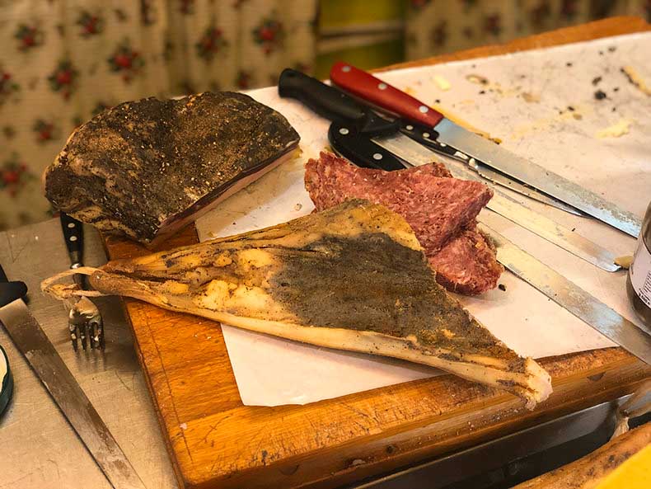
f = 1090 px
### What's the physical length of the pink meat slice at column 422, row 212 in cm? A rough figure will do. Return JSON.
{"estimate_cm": 18}

